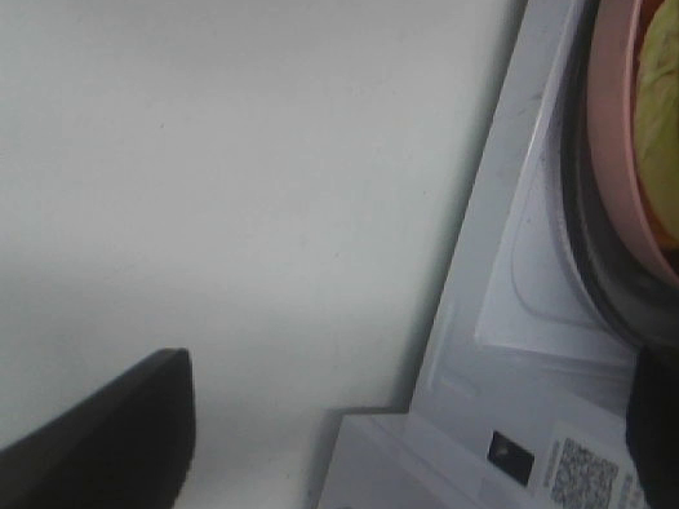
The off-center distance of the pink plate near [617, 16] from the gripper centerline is 7.9 centimetres to the right.
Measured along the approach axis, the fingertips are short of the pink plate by 15.1 centimetres.
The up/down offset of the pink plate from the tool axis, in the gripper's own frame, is 5.9 centimetres up.
